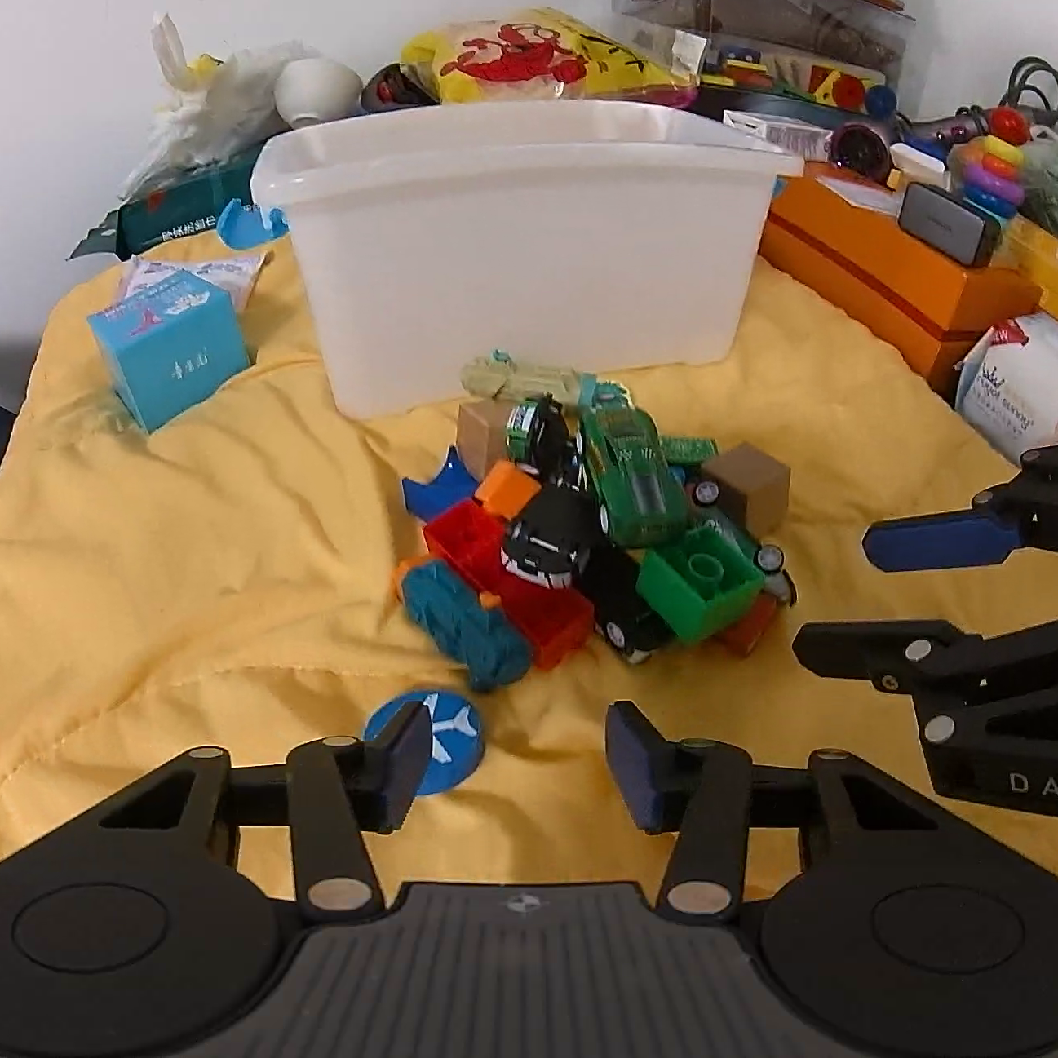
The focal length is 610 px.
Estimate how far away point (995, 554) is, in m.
0.141
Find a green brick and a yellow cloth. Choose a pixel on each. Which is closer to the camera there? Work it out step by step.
Green brick: at (697, 586), depth ≈ 19.5 cm
Yellow cloth: at (191, 568), depth ≈ 24.1 cm
Compare the depths: 19.5 < 24.1
Answer: green brick
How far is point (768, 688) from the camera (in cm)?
20.9
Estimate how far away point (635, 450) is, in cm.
20.6
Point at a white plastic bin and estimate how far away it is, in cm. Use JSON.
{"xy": [518, 258], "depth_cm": 25.5}
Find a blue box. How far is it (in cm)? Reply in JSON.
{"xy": [170, 351], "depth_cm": 29.7}
